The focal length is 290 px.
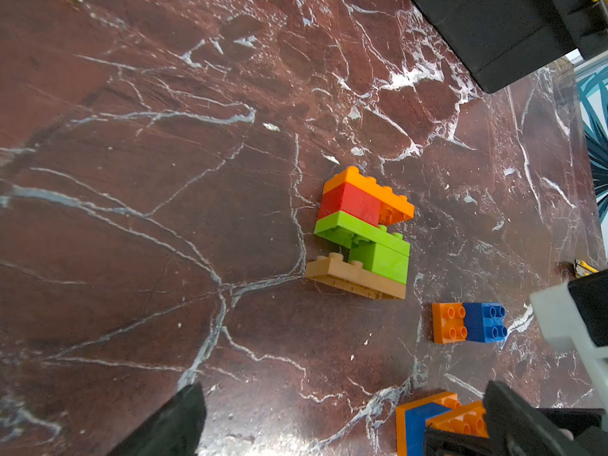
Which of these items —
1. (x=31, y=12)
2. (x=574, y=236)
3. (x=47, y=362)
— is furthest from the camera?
(x=574, y=236)

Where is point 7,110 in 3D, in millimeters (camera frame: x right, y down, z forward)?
(-127, -48, 146)

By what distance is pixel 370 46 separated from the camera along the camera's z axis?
26.6 centimetres

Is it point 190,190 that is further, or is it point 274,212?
point 274,212

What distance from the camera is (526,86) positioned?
17.05 inches

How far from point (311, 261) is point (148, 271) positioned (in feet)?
0.305

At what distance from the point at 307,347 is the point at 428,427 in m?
0.094

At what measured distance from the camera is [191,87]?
18.3 centimetres

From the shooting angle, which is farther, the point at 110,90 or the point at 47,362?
the point at 110,90

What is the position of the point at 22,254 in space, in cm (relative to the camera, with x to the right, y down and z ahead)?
(-11.7, 1.1, 13.9)

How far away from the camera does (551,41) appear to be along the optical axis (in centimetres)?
27.3

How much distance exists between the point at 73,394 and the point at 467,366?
28.4 centimetres

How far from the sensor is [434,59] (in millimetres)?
314

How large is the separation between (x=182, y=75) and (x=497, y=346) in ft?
1.167

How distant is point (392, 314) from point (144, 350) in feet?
0.540

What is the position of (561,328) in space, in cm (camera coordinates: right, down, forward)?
(13.2, 4.9, 13.1)

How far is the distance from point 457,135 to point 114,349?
0.345 metres

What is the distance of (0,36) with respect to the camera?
0.150 meters

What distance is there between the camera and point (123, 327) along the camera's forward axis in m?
0.149

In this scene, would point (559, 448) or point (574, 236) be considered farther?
point (574, 236)

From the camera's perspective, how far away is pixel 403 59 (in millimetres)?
287

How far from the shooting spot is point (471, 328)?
9.50 inches

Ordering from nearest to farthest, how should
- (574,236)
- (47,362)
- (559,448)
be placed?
(559,448)
(47,362)
(574,236)
